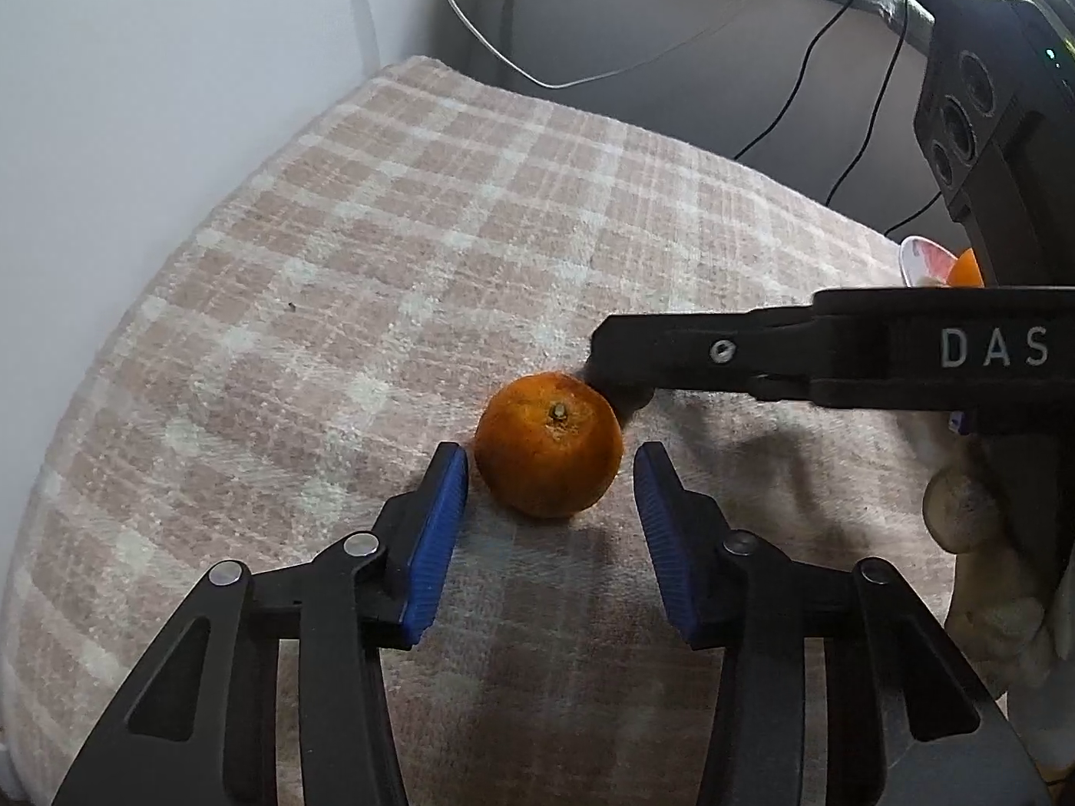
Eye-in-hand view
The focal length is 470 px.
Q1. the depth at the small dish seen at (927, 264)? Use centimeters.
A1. 24.7 centimeters

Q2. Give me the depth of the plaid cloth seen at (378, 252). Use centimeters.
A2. 17.3 centimeters

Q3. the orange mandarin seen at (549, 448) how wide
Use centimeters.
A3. 3.7 centimeters

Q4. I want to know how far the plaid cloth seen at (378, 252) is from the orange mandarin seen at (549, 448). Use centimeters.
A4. 10.9 centimeters

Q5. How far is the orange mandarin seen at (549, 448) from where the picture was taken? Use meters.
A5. 0.109 meters

